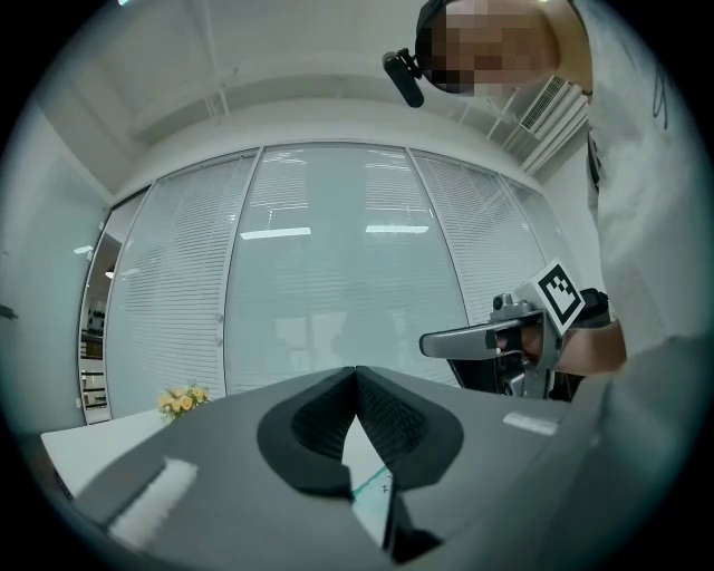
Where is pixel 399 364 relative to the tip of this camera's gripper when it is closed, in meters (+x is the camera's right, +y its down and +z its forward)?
(0.160, 0.263, 0.509)

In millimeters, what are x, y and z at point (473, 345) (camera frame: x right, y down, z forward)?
(115, 60, 142)

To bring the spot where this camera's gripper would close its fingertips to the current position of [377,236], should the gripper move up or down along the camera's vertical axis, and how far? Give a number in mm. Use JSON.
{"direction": "up", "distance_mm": 277}

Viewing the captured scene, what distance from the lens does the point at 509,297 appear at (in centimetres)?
17.3

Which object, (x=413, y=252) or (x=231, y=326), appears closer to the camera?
(x=231, y=326)

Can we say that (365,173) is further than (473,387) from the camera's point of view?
Yes

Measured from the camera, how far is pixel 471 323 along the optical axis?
0.683 metres

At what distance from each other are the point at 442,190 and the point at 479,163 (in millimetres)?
815

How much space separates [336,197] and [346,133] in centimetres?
72.4

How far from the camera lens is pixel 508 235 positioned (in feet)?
3.042

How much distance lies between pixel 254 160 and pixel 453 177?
1395mm

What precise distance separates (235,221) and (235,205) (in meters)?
0.125

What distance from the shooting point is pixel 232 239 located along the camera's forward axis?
685 mm

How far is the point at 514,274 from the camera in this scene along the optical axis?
0.829m

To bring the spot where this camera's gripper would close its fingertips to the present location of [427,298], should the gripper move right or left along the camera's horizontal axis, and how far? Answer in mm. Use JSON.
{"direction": "right", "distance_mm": 303}

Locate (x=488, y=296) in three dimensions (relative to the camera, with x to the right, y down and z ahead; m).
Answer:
(0.684, 0.062, 0.752)

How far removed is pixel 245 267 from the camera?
26.24 inches

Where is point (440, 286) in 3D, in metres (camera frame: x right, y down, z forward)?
(0.382, 0.008, 0.732)

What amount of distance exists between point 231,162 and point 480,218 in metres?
1.763

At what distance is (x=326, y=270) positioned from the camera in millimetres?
703

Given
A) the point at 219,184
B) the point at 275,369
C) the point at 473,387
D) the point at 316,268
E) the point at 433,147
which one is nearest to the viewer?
the point at 473,387

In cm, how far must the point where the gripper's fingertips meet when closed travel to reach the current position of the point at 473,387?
16.9

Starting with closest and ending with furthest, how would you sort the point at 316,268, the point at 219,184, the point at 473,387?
the point at 473,387 → the point at 316,268 → the point at 219,184

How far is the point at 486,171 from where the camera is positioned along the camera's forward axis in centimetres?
117.4

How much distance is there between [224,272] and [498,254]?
1476mm

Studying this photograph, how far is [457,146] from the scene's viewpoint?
3.969 feet
